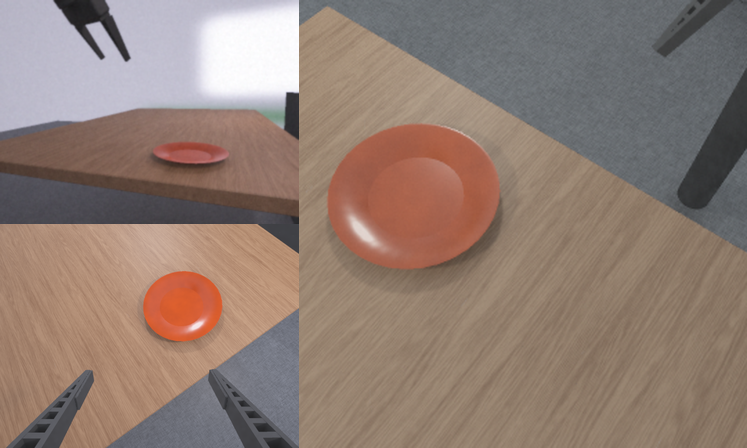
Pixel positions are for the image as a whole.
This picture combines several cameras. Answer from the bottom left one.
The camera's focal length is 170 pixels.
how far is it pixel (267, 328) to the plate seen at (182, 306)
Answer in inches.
Approx. 7.5in.

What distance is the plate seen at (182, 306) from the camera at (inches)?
Approx. 16.1in.

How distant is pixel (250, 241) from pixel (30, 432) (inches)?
Approx. 22.3in.

